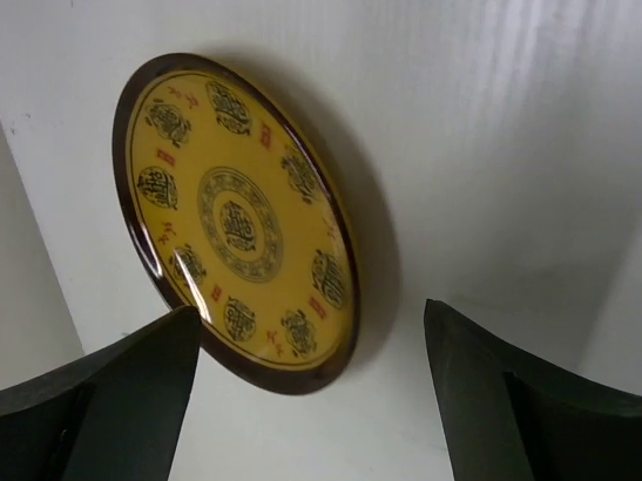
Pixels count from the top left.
Prompt: 0.084m — is point (197, 1) closer than that to the camera? (yes/no)
Response: No.

Prompt: In this image, is point (508, 364) over 0.037m away from the camera? (yes/no)
Response: Yes.

Prompt: Is the camera more than 0.34m away from point (232, 5)? (yes/no)
Response: No.

